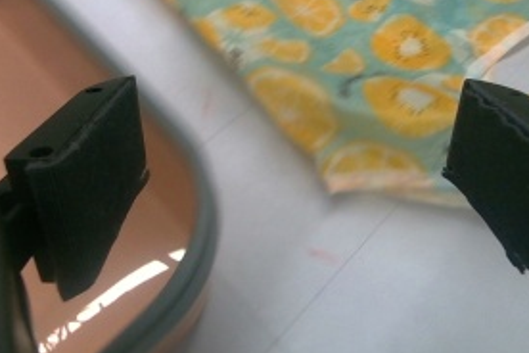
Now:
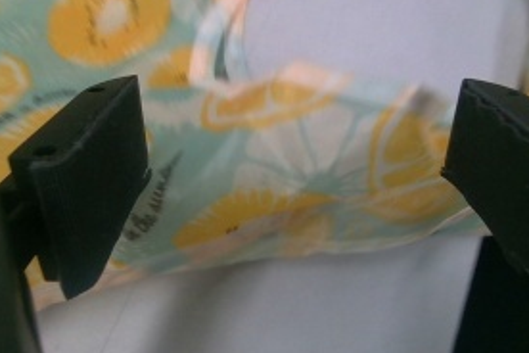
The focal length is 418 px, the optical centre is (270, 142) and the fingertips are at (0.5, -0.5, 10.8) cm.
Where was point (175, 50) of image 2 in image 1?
[453, 75]
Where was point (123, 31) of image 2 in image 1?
[417, 57]
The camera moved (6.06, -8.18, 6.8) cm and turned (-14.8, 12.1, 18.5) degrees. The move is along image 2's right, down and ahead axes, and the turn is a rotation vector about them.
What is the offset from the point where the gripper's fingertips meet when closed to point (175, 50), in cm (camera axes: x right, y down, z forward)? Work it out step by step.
Match in image 1: (453, 75)
Lens distortion: small
With the camera's turn undone = (453, 75) rotated by (14.8, -12.1, -18.5) degrees = (320, -78)
Shift in x = 320 - 175 = 145 px
Pixels from centre = 320 - 270 = 50 px
Depth = (focal length * move right - pixels from centre * move ahead) / shift = (418 * 6.06 - 50 * 6.8) / 145 = (2533.08 - 340) / 145 = 2193.08 / 145 = 15.1 cm
Right of the camera = (x - centre x) * depth / focal length = (175 - 270) * 15.1 / 418 = -3.4 cm
Down from the camera = (y - centre y) * depth / focal length = (50 - 142) * 15.1 / 418 = -3.3 cm
From the fingertips = (right, down, depth) - fingertips = (-3.4, -3.3, 15.1) - (0.5, -0.5, 10.8) = (-3.9, -2.8, 4.3) cm
Between the fingers? no
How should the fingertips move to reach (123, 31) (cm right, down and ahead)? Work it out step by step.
Match in image 1: (417, 57)
Lens distortion: small
With the camera's turn undone = (417, 57) rotated by (14.8, -12.1, -18.5) degrees = (280, -88)
Shift in x = 280 - 123 = 157 px
Pixels from centre = 280 - 270 = 10 px
Depth = (focal length * move right - pixels from centre * move ahead) / shift = (418 * 6.06 - 10 * 6.8) / 157 = (2533.08 - 68) / 157 = 2465.08 / 157 = 15.7 cm
Right of the camera = (x - centre x) * depth / focal length = (123 - 270) * 15.7 / 418 = -5.5 cm
Down from the camera = (y - centre y) * depth / focal length = (31 - 142) * 15.7 / 418 = -4.2 cm
From the fingertips = (right, down, depth) - fingertips = (-5.5, -4.2, 15.7) - (0.5, -0.5, 10.8) = (-6.0, -3.7, 4.9) cm
Between the fingers? no
